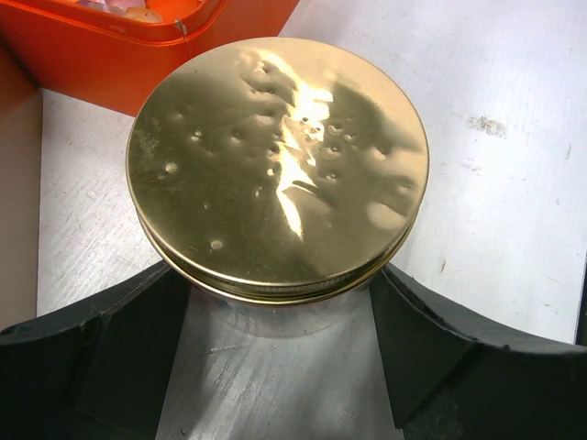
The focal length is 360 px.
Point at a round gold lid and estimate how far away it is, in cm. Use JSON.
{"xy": [278, 151], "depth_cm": 9.6}
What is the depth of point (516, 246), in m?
0.16
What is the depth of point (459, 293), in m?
0.15
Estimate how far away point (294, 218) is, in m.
0.09
